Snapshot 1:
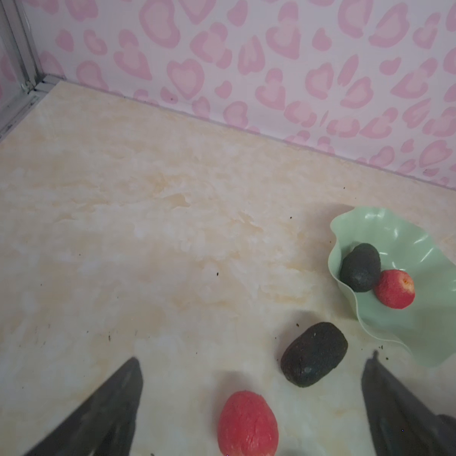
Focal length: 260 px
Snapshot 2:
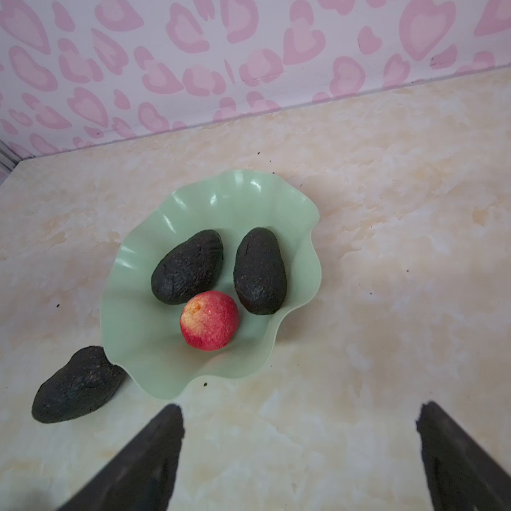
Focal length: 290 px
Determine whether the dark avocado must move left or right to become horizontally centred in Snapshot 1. left
